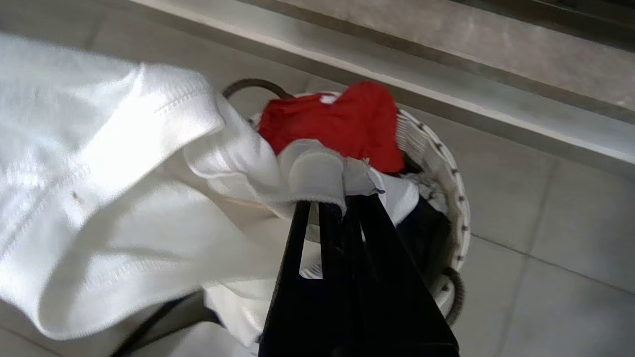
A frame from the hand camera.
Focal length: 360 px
camera to the red garment distance pls
Report lengths in centimetres. -> 49.2
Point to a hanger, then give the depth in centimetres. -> no hanger visible
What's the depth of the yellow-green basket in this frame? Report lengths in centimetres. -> no yellow-green basket in view
What's the distance from my viewpoint to the basket at pixel (448, 163)? Report lengths in centimetres. -> 51.3
